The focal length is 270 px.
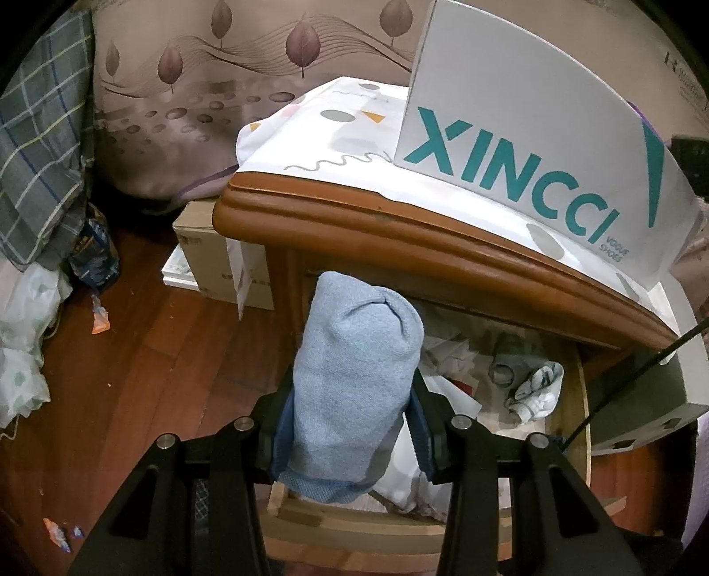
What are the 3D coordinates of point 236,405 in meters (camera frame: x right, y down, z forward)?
(-0.247, 0.219, 0.506)

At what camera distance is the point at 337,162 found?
0.505ft

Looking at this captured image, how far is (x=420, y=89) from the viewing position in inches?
4.73

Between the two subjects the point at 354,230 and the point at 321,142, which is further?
the point at 321,142

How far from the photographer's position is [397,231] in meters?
0.14

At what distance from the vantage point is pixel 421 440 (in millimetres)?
80

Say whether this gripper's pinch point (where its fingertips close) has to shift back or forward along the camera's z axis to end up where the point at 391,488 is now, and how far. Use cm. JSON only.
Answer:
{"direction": "forward", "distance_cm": 7.5}

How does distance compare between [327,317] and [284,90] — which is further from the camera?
[284,90]

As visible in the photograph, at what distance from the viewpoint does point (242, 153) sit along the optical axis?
0.36 meters

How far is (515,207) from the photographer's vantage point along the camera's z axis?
0.16 metres

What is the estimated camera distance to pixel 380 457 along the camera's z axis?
0.10 m

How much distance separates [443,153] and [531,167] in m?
0.06

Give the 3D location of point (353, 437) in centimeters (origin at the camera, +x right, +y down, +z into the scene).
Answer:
(-0.1, 5.2, 9.4)

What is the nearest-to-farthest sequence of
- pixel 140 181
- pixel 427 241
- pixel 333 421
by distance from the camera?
pixel 333 421
pixel 427 241
pixel 140 181

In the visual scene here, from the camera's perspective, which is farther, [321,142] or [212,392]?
[212,392]

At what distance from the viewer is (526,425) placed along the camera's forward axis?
292 mm

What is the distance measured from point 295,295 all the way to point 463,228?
156 millimetres

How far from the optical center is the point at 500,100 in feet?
0.36

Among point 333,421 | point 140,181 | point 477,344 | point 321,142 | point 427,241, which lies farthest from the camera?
point 140,181

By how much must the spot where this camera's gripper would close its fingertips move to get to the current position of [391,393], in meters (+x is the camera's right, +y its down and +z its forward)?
(0.014, -0.001, -0.035)

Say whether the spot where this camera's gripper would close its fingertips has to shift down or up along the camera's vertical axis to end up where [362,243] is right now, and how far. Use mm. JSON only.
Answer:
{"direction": "up", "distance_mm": 64}

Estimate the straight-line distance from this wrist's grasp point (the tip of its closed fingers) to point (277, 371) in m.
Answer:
0.48

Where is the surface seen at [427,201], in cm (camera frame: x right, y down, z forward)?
(4.1, -5.6, 14.5)

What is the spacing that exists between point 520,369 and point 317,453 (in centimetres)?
30.2

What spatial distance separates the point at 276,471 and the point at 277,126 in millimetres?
443

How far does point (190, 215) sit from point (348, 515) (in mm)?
560

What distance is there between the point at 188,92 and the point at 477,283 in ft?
1.99
